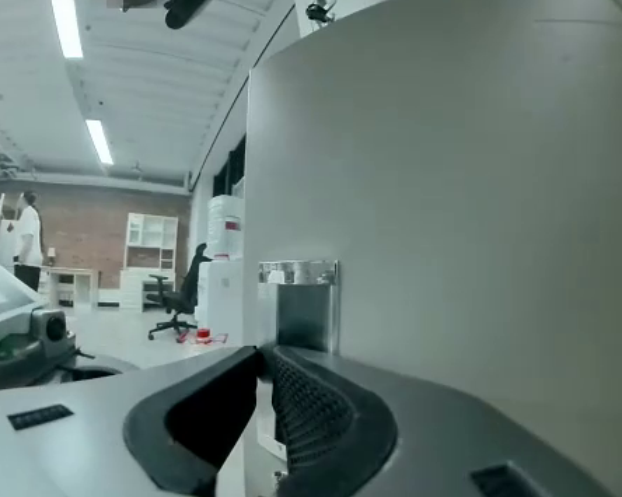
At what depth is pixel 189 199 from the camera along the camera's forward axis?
4.057 m

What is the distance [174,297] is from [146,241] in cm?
244.6

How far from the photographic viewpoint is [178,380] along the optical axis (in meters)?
0.063

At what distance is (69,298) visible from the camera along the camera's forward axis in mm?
2364

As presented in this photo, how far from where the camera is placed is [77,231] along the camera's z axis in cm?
259.7

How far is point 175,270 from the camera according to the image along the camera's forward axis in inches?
148.85

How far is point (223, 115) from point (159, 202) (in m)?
2.633

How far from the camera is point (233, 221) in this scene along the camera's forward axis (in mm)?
1437

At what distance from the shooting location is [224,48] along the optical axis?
147.2 centimetres

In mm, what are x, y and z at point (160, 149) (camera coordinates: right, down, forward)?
(-2511, -1743, 2830)

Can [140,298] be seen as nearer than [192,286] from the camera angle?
No

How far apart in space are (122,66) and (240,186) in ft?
6.797

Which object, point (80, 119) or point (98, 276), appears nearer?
point (80, 119)

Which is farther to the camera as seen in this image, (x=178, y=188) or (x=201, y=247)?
(x=178, y=188)

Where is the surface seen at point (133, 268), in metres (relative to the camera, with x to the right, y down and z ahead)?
(-3.457, 0.421, 3.266)

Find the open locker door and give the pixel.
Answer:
(488,193)

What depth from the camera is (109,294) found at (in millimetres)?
2952

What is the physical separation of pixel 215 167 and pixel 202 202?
2.251 feet
